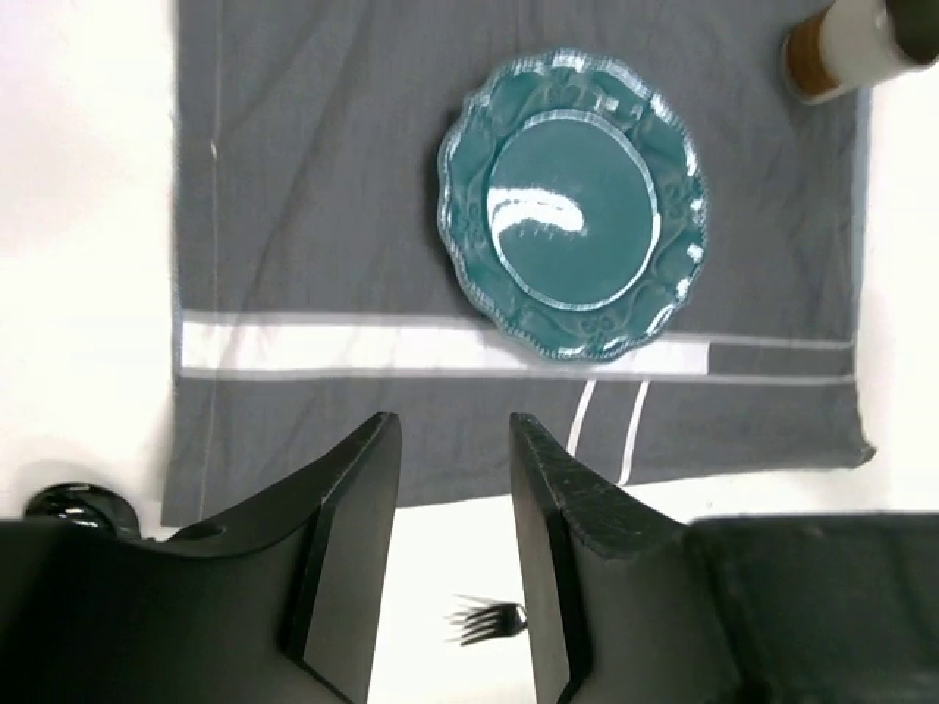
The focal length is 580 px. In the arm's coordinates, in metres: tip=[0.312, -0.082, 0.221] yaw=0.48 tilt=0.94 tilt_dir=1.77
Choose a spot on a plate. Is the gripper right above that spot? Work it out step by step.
Plate: at (572, 222)
Going straight down, the gripper lands at: (342, 387)
Error right in the picture: about 0.155 m
Error up in the picture: about 0.110 m
Picture right, in the arm's axes = (cos(yaw), sin(yaw)) = (cos(0.48), sin(0.48)) = (0.887, 0.462)
Picture up, in the arm's axes = (-sin(yaw), cos(yaw)) = (-0.462, 0.887)
Move = error right * picture right + error up * picture up = 0.155 * (0.887, 0.462) + 0.110 * (-0.462, 0.887) = (0.087, 0.169) m
New position = tip + move = (0.312, -0.082) + (0.087, 0.169) = (0.399, 0.087) m
Length of the move = sqrt(0.087^2 + 0.169^2) = 0.190 m
Lined up (within 0.02 m)? 0.190 >= 0.02, so no
